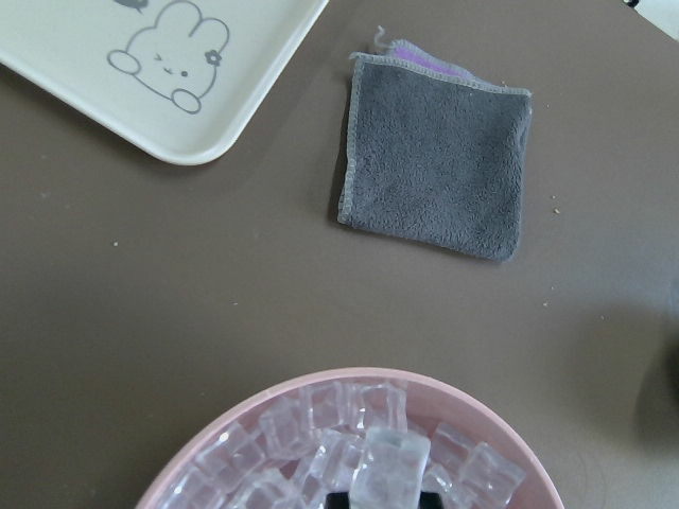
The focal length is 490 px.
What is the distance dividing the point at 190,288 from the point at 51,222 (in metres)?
0.084

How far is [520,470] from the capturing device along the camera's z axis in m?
0.222

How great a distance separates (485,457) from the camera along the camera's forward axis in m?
0.227

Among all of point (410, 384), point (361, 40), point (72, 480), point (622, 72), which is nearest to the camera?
point (410, 384)

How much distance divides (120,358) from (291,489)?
120 millimetres

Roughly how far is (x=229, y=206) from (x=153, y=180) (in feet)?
0.151

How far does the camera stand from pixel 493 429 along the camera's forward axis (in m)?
0.219

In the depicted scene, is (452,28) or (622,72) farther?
(622,72)

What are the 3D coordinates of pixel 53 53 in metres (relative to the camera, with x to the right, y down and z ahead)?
(-0.166, -0.115, 0.282)

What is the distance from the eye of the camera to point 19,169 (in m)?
0.271

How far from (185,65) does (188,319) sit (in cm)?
15.4

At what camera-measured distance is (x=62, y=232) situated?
272 mm

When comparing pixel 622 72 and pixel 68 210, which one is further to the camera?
pixel 622 72

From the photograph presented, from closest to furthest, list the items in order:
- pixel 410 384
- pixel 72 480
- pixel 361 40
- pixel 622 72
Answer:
pixel 410 384 → pixel 72 480 → pixel 361 40 → pixel 622 72

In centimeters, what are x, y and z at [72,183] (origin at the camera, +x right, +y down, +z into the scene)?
(-15.1, -3.9, 27.7)

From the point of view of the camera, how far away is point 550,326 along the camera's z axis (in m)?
0.337

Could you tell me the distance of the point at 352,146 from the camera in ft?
1.018

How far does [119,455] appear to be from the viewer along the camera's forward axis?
0.264 m

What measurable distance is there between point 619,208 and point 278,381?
27.7 cm

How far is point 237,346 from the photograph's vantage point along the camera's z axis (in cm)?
28.6

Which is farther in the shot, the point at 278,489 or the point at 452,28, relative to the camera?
the point at 452,28

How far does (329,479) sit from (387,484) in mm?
82

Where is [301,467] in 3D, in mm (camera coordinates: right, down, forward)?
(-18, 100, 230)
